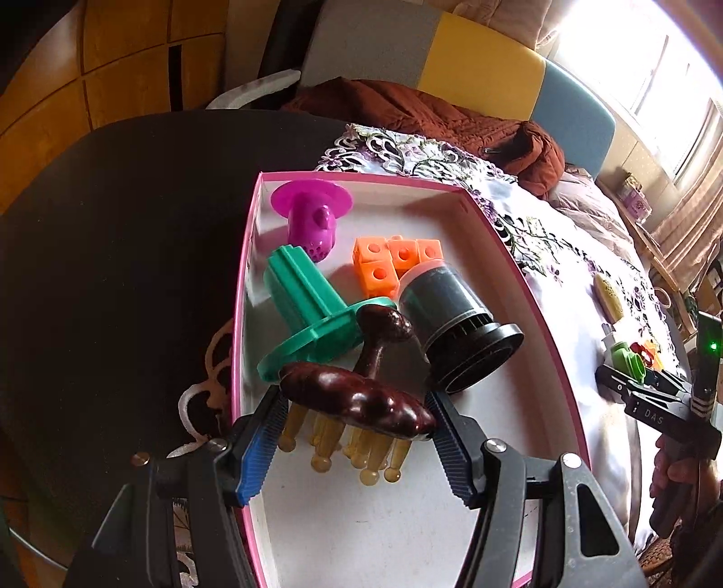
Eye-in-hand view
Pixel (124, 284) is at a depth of 15cm.
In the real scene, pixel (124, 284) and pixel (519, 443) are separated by 29cm, point to point.
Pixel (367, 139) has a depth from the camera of 28cm.
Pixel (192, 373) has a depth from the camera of 13cm.
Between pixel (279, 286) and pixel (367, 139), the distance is 25cm.
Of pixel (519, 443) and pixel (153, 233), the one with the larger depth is pixel (153, 233).
